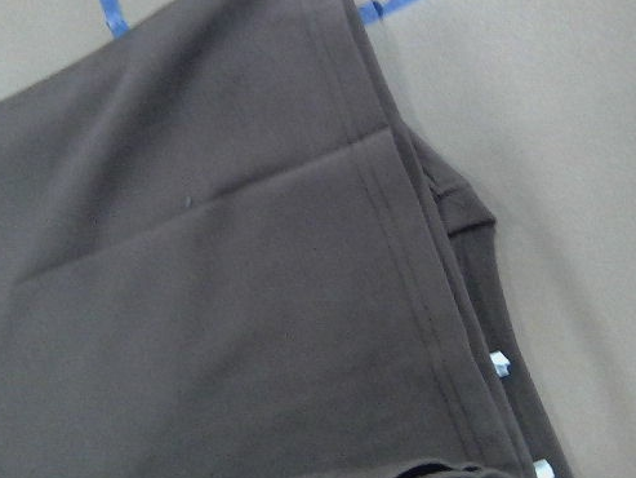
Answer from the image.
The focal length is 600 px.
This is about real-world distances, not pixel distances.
**If I drew a straight line from the spot at pixel (546, 158) to the spot at pixel (19, 271), how long would it be?**
0.279 metres

**The spot at pixel (19, 271) is how far from the camera?**
0.329 metres

**How far does the spot at pixel (586, 88) sit from the spot at pixel (428, 313)?**
0.122 metres

**depth from camera for the spot at pixel (586, 88)**
0.263 metres

**How much farther away does the spot at pixel (143, 52) sit than the spot at pixel (508, 164)?**
0.046 metres

